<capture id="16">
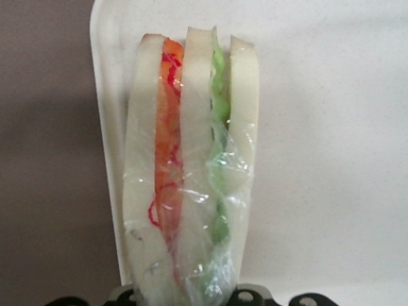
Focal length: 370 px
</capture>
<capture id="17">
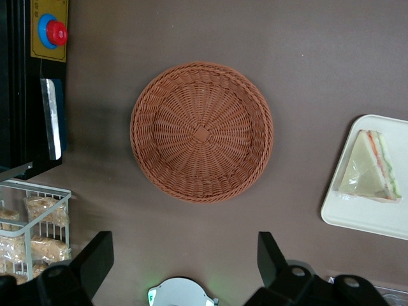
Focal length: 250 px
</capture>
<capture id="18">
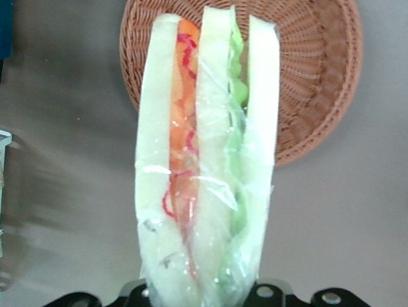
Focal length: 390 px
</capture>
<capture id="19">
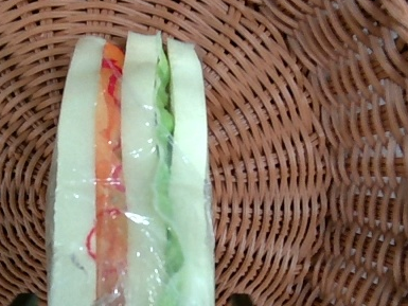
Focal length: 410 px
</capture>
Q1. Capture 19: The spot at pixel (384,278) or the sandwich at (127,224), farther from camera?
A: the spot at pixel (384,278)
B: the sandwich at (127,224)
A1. A

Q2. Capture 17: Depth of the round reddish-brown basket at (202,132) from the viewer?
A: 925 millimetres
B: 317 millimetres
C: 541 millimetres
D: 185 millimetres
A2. C

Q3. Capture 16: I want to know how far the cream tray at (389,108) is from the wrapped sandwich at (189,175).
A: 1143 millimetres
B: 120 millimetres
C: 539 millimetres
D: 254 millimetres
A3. B

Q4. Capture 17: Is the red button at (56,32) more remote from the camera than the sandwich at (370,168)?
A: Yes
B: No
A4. B

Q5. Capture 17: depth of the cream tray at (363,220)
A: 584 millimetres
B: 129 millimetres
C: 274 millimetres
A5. A

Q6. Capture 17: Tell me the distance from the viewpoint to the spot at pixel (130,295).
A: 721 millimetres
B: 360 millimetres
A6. A

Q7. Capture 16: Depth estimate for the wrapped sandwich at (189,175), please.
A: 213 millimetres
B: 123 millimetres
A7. B

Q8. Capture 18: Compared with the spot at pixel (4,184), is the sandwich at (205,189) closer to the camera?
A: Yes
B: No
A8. A

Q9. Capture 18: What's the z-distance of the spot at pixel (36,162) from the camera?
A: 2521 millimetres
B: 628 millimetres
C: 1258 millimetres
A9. B

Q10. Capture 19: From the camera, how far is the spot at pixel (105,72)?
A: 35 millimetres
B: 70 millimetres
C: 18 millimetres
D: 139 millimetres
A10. D

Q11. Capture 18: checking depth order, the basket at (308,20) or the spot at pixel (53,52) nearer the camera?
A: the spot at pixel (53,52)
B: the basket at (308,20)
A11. B

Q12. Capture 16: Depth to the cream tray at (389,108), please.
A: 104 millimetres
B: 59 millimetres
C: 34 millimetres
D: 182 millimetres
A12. D

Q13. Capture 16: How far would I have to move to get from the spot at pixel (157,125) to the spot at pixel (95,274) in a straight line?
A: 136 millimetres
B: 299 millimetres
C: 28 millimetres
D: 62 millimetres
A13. A

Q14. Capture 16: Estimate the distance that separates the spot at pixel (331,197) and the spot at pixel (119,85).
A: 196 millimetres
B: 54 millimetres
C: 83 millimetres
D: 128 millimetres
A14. D

